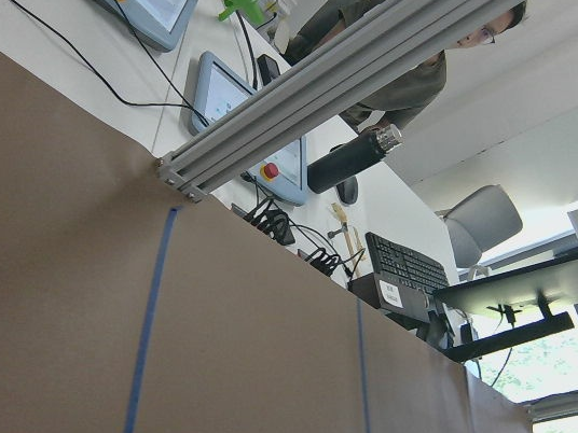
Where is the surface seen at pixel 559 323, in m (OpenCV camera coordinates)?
(0.620, 0.246, 1.131)

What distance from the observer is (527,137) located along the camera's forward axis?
7.283 ft

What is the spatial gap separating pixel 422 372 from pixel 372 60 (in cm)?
67.6

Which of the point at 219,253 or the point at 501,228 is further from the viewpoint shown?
the point at 501,228

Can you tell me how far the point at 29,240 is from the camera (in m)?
0.458

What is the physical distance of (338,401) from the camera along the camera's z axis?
0.712m

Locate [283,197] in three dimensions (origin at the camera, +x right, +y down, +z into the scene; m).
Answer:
(-0.011, -0.037, 0.975)

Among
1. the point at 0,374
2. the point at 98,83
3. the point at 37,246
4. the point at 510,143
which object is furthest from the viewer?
the point at 510,143

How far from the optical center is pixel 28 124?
1.660 feet

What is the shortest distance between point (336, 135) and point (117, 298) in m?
0.966

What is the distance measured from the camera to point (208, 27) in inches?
42.27

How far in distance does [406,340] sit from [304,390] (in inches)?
13.92

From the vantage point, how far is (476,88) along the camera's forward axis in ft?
8.097

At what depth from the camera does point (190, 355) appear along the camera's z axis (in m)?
0.544

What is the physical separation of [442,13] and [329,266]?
570 mm

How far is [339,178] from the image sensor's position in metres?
1.105

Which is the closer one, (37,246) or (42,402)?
(42,402)

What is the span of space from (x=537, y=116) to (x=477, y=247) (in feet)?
2.246

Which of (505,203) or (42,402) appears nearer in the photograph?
(42,402)

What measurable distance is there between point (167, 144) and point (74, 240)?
354mm

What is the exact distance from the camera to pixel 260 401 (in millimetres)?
597

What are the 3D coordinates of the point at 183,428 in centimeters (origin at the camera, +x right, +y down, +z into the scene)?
(-10.5, 21.2, 50.1)

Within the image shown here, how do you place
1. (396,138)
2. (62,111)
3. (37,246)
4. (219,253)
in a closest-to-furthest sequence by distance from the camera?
(37,246)
(62,111)
(219,253)
(396,138)
